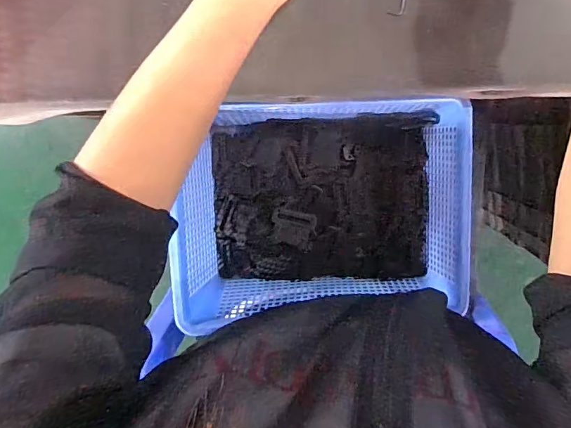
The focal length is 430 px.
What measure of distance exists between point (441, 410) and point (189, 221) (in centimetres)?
30.7

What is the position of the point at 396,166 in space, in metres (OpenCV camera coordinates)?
(0.129, -0.056, 0.482)

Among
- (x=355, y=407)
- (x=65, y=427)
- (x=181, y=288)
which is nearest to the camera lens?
(x=65, y=427)

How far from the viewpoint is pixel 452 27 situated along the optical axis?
1.170 ft

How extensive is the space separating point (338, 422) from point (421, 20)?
1.047ft

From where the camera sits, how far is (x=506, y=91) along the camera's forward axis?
36.4 centimetres

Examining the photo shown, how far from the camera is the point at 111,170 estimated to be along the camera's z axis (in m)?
0.281

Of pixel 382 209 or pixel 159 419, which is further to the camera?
pixel 382 209

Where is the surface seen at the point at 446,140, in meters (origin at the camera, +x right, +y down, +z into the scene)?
(0.175, -0.079, 0.443)

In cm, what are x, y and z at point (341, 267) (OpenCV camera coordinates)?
(6.8, 6.3, 51.1)

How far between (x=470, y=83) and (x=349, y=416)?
0.972 feet

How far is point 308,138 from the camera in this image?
47.9cm

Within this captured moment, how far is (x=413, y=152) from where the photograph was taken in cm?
48.2

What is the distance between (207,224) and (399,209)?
0.225 m

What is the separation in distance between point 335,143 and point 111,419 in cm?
34.0

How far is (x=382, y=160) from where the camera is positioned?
478 mm

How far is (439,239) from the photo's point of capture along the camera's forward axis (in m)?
0.482

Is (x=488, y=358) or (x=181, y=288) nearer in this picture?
(x=488, y=358)

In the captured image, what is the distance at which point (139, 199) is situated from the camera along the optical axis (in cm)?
29.5

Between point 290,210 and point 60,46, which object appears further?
point 290,210

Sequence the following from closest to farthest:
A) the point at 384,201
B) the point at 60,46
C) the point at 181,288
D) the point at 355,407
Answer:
the point at 355,407
the point at 60,46
the point at 181,288
the point at 384,201

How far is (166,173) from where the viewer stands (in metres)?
0.305

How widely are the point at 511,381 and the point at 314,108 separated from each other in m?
0.294
